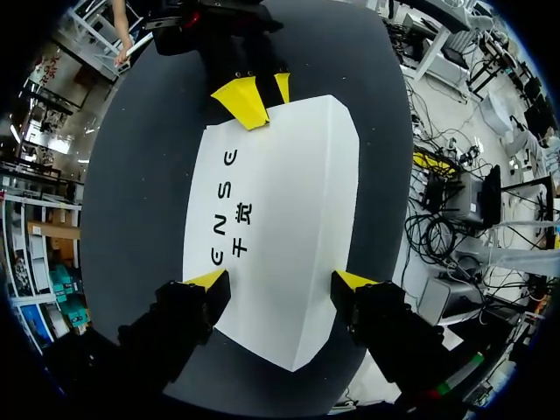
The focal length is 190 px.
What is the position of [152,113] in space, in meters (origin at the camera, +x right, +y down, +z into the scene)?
(-0.230, -0.165, 0.240)

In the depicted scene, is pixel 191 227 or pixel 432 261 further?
pixel 432 261

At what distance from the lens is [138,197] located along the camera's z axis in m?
0.227

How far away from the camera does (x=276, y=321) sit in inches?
3.72

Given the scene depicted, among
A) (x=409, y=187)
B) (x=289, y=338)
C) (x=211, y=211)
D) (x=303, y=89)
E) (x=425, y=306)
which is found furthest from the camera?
(x=425, y=306)

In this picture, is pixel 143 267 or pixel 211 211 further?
pixel 143 267

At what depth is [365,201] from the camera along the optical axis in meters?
0.185

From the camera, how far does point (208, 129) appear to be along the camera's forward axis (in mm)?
169

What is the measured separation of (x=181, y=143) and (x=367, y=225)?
260mm

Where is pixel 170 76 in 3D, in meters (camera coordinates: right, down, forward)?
(-0.218, -0.253, 0.245)

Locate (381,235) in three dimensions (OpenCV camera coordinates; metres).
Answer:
(0.110, 0.033, 0.180)

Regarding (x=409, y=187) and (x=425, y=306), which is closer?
(x=409, y=187)

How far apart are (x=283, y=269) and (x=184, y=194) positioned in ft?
0.583

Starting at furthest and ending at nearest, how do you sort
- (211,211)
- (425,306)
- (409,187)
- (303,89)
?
(425,306), (303,89), (409,187), (211,211)

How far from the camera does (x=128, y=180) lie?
0.770ft

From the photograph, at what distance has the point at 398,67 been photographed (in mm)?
191

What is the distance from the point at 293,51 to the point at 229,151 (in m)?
0.222

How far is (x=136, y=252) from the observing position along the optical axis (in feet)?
0.726

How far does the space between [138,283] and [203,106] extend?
0.985 feet

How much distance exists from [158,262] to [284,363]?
219 mm

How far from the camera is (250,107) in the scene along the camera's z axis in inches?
4.22

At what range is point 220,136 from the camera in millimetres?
144

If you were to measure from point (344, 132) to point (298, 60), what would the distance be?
188 millimetres
